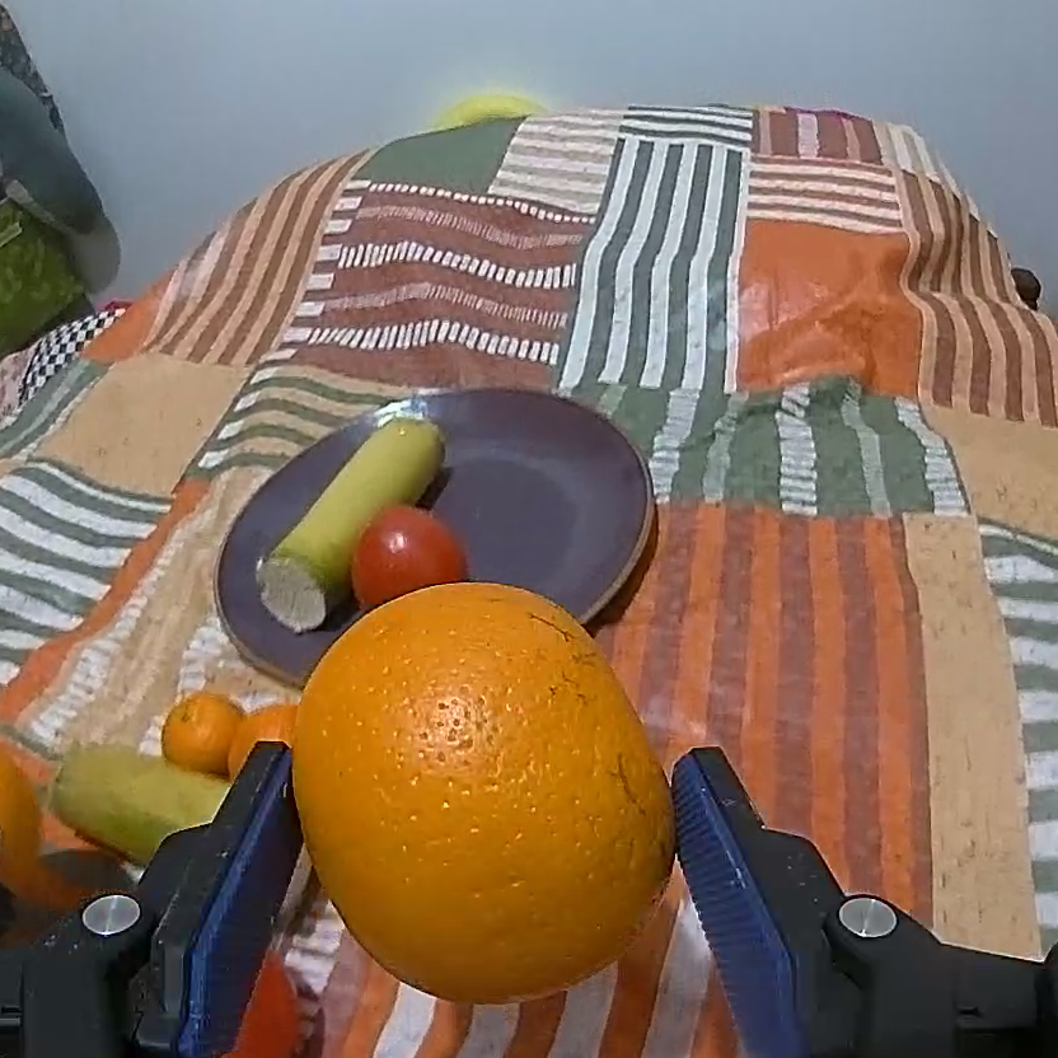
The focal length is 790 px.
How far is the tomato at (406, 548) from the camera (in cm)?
30.3
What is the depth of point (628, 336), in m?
0.460
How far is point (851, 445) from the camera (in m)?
0.336
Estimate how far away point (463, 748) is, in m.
0.098
